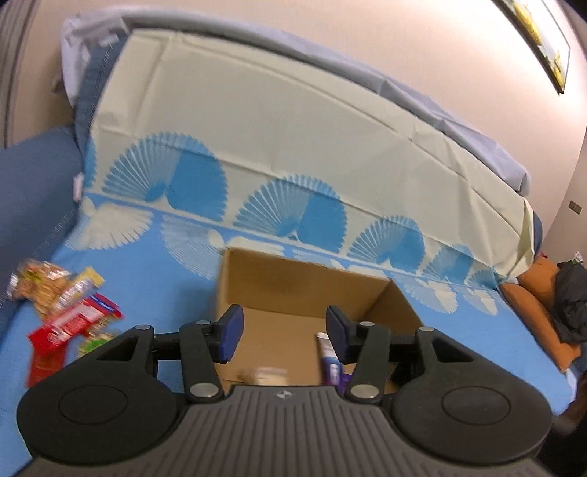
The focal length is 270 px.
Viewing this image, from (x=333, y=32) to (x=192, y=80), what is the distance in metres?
0.418

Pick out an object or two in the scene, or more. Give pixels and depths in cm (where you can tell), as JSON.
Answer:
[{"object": "cardboard box", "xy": [294, 290], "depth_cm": 40.5}, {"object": "blue cloth", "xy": [165, 279], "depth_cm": 43.1}, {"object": "dark garment", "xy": [572, 301]}]

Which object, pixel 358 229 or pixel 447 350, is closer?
pixel 447 350

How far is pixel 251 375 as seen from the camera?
0.304m

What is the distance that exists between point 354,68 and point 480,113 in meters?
0.609

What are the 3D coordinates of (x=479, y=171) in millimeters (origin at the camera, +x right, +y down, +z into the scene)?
(650, -254, 731)

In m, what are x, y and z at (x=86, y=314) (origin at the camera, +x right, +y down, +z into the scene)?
(-0.268, 0.091, 0.280)

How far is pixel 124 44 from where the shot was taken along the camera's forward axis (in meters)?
0.375

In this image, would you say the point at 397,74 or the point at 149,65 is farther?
the point at 397,74

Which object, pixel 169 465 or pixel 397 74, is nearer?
pixel 169 465

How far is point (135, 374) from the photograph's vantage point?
6.0 cm

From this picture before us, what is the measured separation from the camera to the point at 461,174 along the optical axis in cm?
70.8

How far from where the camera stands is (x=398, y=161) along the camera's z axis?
0.638 meters

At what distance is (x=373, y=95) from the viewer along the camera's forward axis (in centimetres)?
56.8

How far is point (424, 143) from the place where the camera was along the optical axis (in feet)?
2.106

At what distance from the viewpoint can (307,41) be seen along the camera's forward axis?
49.7cm

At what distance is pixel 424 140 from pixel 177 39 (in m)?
0.662

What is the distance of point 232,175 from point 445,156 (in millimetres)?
604
